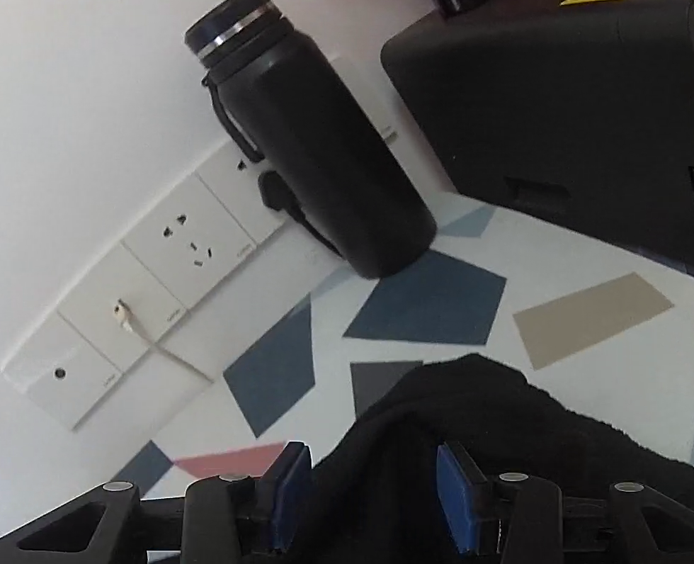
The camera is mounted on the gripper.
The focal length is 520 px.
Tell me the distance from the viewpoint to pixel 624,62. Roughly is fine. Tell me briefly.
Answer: The distance between the lens and pixel 624,62 is 0.22 meters.
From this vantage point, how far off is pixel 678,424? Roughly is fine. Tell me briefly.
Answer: The distance from the camera to pixel 678,424 is 0.19 meters.
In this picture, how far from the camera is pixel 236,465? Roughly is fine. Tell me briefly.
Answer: From where the picture was taken, pixel 236,465 is about 0.36 meters away.
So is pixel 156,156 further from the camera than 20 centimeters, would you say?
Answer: Yes.
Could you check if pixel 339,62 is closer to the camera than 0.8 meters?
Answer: Yes.
